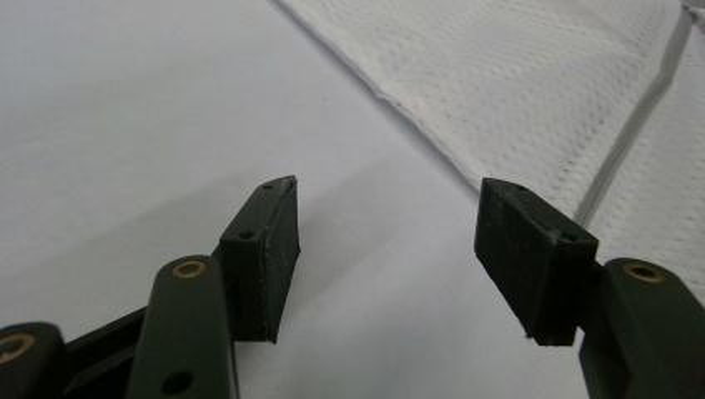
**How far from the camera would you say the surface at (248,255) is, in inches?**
2.8 inches.

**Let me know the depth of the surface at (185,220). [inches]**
4.7 inches.

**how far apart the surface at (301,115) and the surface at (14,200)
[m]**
0.096 metres.

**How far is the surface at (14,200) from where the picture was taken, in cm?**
10.6 centimetres.

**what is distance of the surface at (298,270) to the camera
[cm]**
12.5 centimetres.

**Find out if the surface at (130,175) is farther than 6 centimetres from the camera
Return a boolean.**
True

